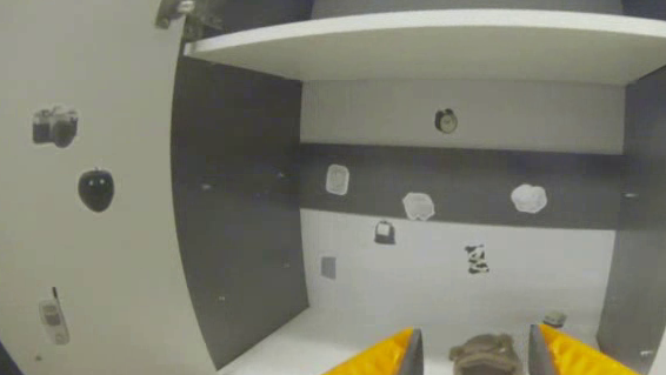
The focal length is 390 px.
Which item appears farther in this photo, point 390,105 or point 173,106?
point 390,105

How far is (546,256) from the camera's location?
0.45 m

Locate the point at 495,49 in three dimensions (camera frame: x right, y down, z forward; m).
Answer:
(0.139, -0.144, 0.297)

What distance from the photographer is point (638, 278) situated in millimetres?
285

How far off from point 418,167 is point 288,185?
0.672 ft

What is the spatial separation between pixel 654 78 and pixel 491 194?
0.28 meters

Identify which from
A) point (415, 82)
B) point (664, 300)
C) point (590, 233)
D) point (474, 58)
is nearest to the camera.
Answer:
point (664, 300)

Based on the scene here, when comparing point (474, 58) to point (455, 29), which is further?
point (474, 58)

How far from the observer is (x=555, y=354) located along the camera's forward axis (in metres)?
0.10

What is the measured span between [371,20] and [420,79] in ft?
0.82

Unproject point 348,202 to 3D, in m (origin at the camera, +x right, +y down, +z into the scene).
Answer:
(0.024, 0.026, 0.580)

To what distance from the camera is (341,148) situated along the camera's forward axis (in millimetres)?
575

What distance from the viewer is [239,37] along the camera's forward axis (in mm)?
346

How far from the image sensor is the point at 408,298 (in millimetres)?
558

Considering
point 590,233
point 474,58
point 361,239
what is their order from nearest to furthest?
point 474,58 < point 590,233 < point 361,239

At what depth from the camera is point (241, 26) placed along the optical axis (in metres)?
0.44

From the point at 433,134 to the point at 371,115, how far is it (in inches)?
3.96

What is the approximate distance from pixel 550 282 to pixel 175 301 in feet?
1.59

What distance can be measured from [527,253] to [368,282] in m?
0.25

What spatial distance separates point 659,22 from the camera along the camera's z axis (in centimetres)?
16.5

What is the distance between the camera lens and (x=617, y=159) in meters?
0.39

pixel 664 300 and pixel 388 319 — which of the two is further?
pixel 388 319

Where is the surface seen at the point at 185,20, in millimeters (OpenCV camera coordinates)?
(-178, -192, 353)
